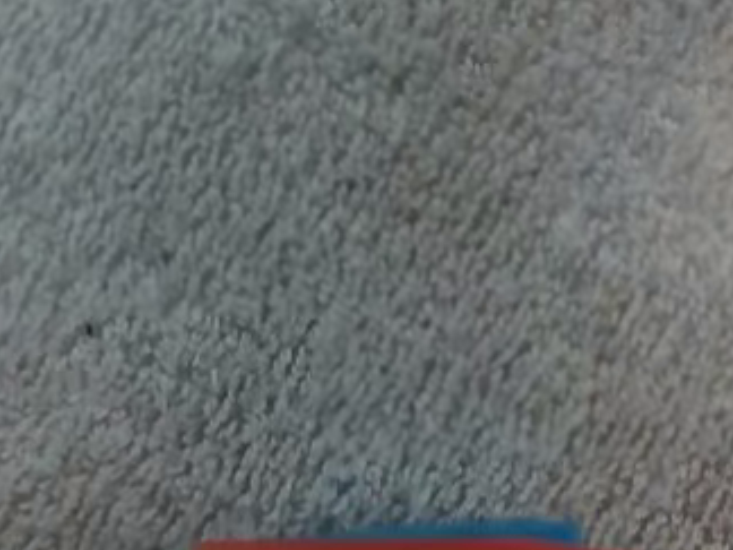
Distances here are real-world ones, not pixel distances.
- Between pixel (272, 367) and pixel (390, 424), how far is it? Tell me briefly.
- The straight-line distance between pixel (390, 424) and pixel (272, 367) is 20 mm.
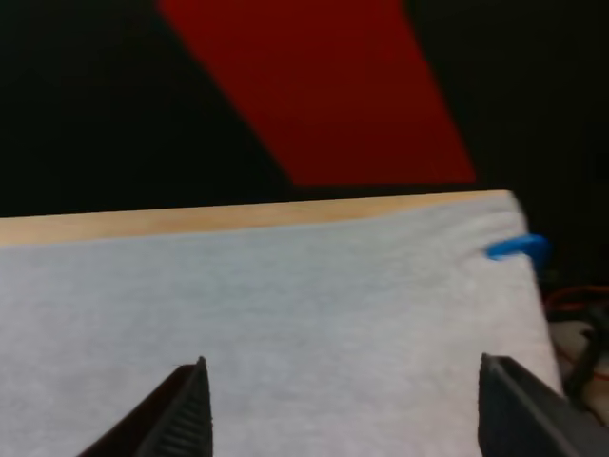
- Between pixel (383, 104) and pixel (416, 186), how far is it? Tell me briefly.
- The straight-line distance between pixel (416, 186) and pixel (383, 104) is 191 mm.
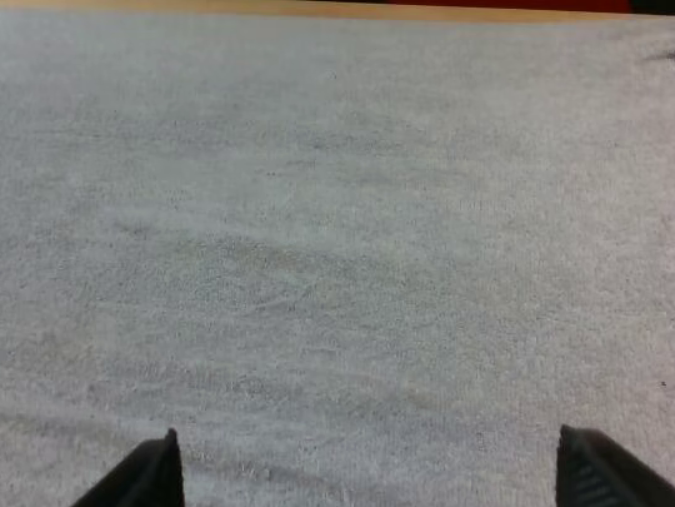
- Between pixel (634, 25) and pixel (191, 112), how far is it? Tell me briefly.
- The straight-line distance between pixel (191, 112) and pixel (634, 25) is 377 mm.
